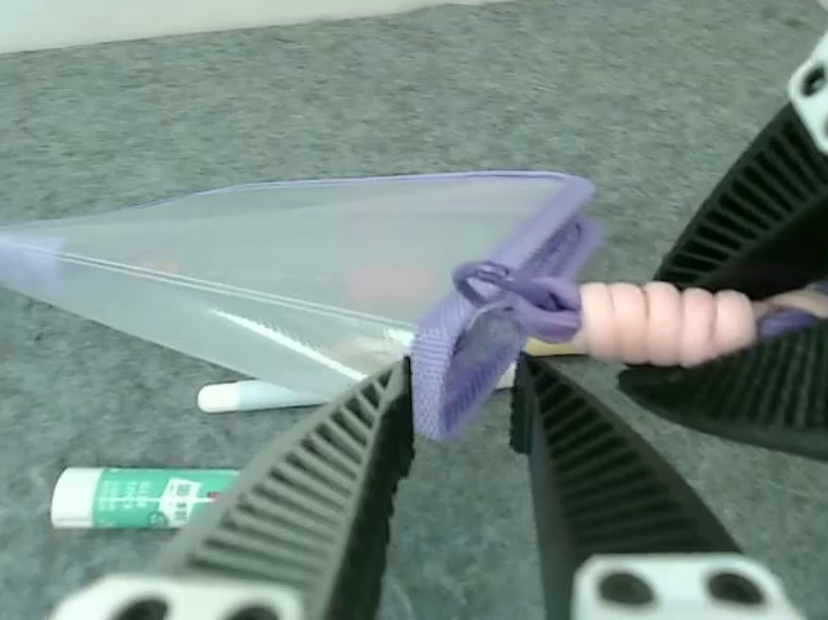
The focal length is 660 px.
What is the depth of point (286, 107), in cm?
40.5
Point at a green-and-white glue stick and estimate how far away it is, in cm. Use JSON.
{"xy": [143, 496], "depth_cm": 21.9}
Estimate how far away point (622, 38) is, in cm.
54.5
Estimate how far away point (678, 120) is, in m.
0.475
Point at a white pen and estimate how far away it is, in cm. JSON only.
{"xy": [256, 393], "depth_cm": 26.4}
